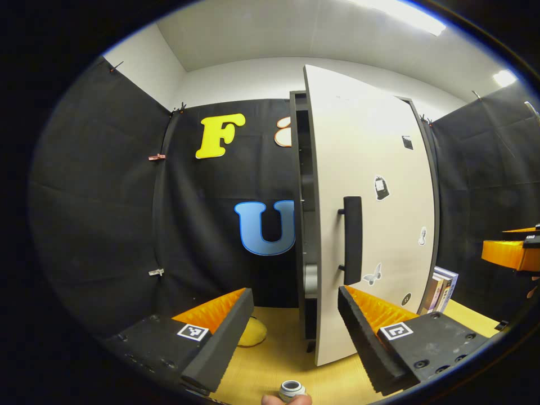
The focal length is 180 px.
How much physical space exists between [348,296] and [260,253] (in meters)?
0.801

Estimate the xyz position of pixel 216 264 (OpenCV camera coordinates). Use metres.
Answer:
(-0.296, 0.375, 0.892)

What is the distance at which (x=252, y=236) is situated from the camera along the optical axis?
892 mm

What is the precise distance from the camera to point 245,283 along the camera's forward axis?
872 mm

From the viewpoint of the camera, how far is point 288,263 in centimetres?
86.0

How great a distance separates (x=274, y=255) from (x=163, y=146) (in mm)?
1018

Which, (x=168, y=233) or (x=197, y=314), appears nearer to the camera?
(x=197, y=314)

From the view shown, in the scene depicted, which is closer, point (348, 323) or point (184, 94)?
point (348, 323)

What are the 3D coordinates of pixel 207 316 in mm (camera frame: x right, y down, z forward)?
(-45, 85, 92)

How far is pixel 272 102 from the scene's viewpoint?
0.981 m

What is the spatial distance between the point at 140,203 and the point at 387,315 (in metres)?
1.066

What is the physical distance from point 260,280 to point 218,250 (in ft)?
0.929

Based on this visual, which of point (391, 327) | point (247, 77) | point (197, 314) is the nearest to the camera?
point (391, 327)

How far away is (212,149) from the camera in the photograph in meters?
0.954

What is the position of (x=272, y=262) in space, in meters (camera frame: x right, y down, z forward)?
(0.006, 0.348, 0.868)

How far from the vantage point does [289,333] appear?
57.5 cm

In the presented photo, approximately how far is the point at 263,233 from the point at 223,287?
16.87 inches

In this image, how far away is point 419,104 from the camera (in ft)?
2.645

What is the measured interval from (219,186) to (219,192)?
3.4 centimetres

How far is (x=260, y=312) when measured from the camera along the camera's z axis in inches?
30.91

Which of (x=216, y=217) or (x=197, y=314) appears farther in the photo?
(x=216, y=217)

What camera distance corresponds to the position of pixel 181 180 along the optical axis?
0.945m

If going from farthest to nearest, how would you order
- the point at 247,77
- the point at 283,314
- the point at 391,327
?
the point at 247,77 > the point at 283,314 > the point at 391,327
